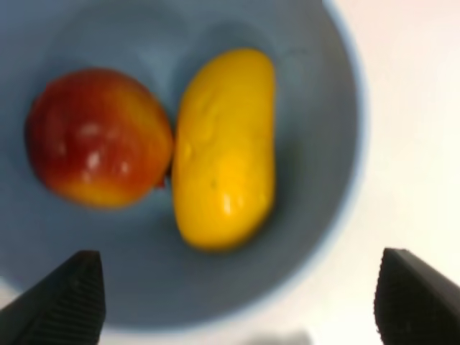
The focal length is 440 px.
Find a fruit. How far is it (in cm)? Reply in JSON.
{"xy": [224, 151], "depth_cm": 21.9}
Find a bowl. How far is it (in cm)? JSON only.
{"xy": [165, 285], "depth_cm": 22.3}
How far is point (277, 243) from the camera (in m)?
0.222
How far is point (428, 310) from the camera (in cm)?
9.4
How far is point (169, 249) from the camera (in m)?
0.250
